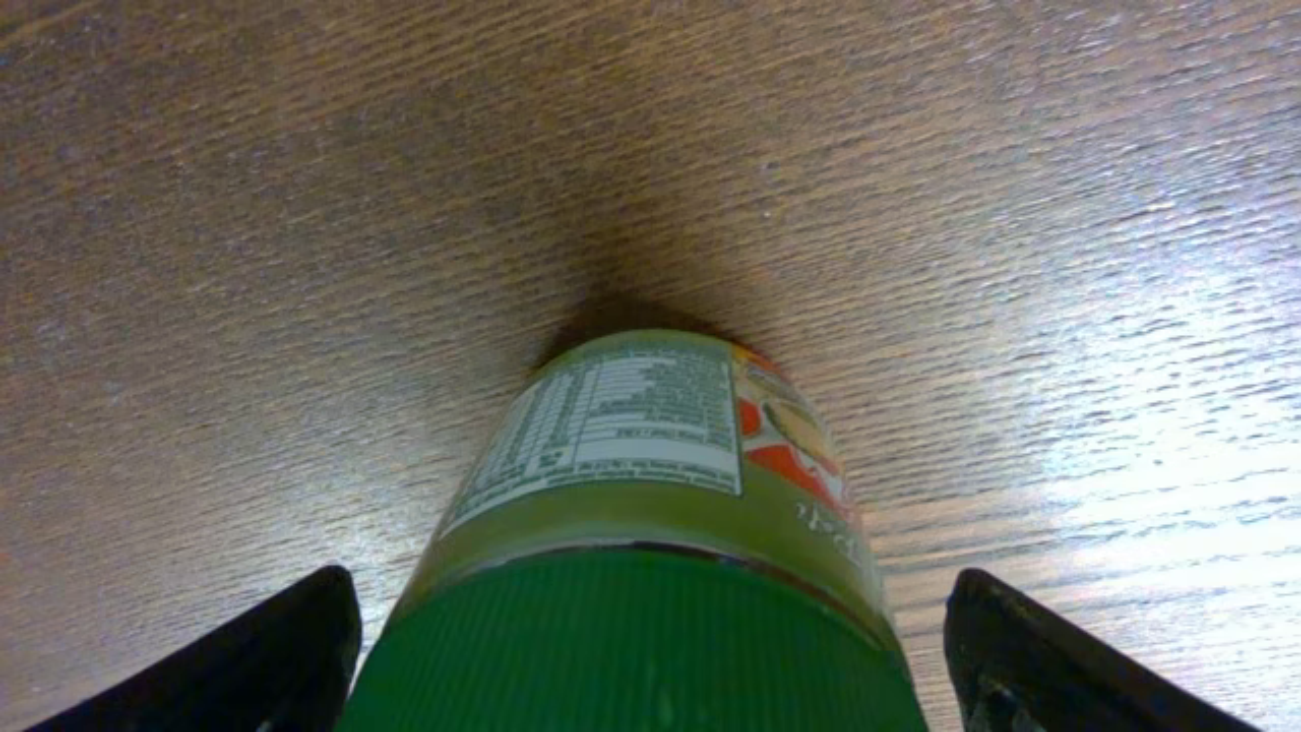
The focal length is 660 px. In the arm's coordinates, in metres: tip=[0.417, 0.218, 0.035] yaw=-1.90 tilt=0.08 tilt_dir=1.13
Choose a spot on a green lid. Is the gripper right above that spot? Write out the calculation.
Green lid: pixel (612, 639)
Where the gripper would land: (661, 453)
Gap right in the image ~ 0.000 m
Gap up in the image ~ 0.025 m, after correcting for the viewing angle (in raw pixels, the point is below the landing spot)
Image right, in the arm's axes = (cos(yaw), sin(yaw)) = (cos(-1.90), sin(-1.90)) = (-0.323, -0.946)
Image up, in the arm's axes = (-sin(yaw), cos(yaw)) = (0.946, -0.323)
Move = gap right * image right + gap up * image up = 0.000 * (-0.323, -0.946) + 0.025 * (0.946, -0.323) = (0.024, -0.008) m
New position = tip + move = (0.417, 0.218) + (0.024, -0.008) = (0.441, 0.210) m
Length of the move = sqrt(0.024**2 + (-0.008)**2) = 0.025 m
Lined up (within 0.02 m)? 0.025 >= 0.02, so no
